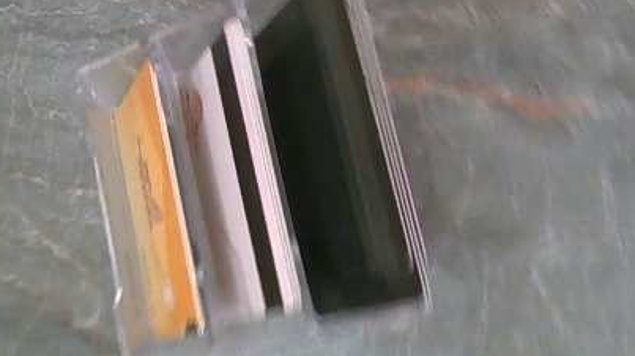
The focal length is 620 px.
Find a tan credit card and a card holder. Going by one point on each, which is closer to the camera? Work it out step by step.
Tan credit card: at (159, 235), depth ≈ 20.7 cm
Card holder: at (262, 218), depth ≈ 17.8 cm
Comparison: 17.8 < 20.7
Closer: card holder
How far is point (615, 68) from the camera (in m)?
0.21
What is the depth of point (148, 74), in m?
0.20
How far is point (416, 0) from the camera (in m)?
0.23
